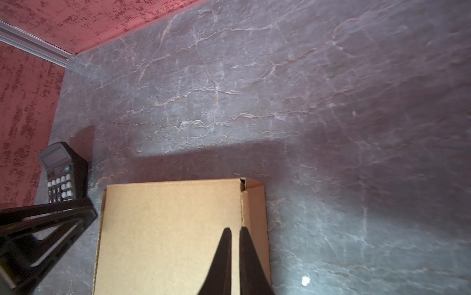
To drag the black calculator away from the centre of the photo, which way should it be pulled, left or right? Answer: left
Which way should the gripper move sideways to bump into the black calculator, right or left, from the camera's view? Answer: left
